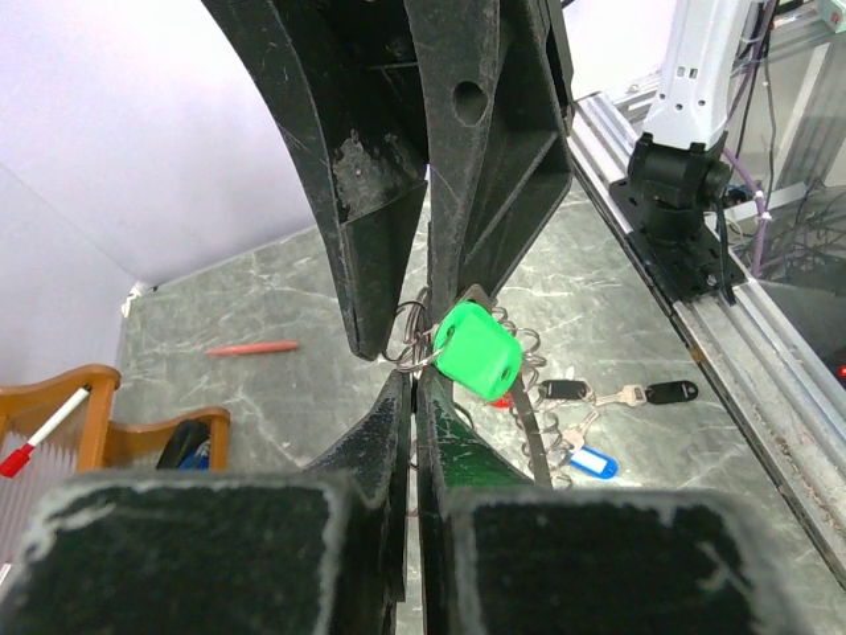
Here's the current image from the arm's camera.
Q: How wide is the green key at x=480, y=357 from the gripper's point of view?
[A] 0.087 metres [B] 0.157 metres [C] 0.027 metres [D] 0.048 metres
A: C
Q: In this picture, how far from the camera is the green key at x=480, y=357?
[A] 0.146 metres [B] 0.031 metres [C] 0.052 metres [D] 0.087 metres
A: A
